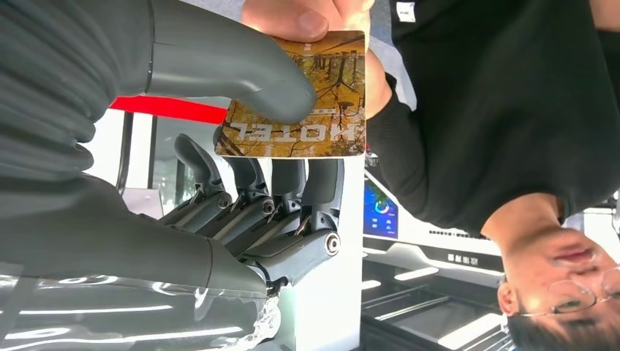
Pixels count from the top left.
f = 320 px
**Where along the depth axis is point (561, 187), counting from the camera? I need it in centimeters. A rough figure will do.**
About 46 centimeters.

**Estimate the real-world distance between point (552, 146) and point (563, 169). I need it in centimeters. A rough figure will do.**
4 centimeters

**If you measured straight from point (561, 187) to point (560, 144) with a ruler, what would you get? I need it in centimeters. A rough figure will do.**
My estimate is 6 centimeters.

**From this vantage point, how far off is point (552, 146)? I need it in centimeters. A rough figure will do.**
That's 46 centimeters.

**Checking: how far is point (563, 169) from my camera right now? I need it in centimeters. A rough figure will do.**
It's about 46 centimeters away.

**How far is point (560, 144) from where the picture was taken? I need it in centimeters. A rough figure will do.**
46 centimeters or so.

